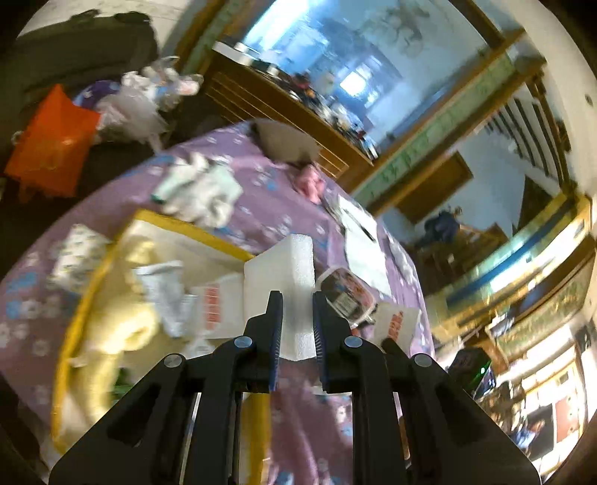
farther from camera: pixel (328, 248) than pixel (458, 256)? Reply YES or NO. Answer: NO.
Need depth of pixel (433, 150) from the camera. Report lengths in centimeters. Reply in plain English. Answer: That's 119.3 cm.
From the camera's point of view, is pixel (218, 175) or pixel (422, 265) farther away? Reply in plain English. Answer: The farther one is pixel (422, 265).
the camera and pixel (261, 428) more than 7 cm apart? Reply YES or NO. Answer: YES.
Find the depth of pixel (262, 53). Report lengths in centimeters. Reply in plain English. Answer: Somewhere near 94.6 cm.
